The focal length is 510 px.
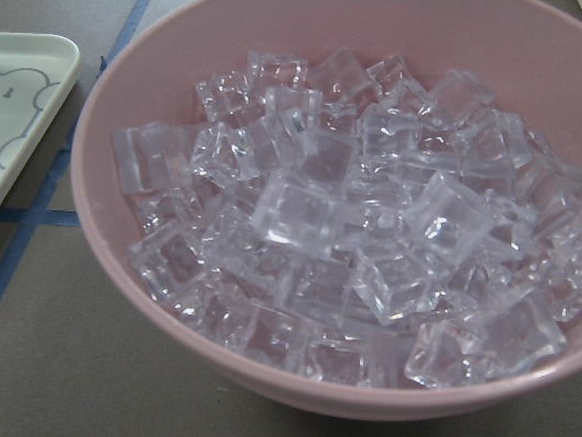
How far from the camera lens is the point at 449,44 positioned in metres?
0.246

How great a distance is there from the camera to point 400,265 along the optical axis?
0.173 meters

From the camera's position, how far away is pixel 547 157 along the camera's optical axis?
0.681 ft

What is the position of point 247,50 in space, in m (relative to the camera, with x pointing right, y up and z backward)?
(-0.020, 0.079, -0.244)

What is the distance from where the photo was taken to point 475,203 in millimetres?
180

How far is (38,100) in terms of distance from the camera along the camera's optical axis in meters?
0.334

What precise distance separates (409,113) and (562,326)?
0.393ft

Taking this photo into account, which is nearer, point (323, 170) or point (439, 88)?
point (323, 170)

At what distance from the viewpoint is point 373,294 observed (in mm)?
167

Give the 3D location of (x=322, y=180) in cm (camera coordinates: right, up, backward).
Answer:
(1.2, 1.5, -20.1)

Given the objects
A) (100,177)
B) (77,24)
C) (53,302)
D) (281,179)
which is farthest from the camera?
(77,24)

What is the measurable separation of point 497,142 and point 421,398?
0.134 m

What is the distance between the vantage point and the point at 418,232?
0.594 feet

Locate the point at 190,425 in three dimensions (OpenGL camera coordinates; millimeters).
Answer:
(-40, -83, -203)

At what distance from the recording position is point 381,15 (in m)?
0.248

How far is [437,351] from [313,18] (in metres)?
0.170

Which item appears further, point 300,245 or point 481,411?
point 481,411

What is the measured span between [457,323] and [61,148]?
9.93 inches

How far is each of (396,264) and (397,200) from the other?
30 mm

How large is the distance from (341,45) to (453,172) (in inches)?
3.77

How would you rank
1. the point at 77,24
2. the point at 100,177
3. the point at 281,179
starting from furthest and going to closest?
1. the point at 77,24
2. the point at 281,179
3. the point at 100,177

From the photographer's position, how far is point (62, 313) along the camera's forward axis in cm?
23.7

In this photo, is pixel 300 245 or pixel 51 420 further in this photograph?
pixel 51 420
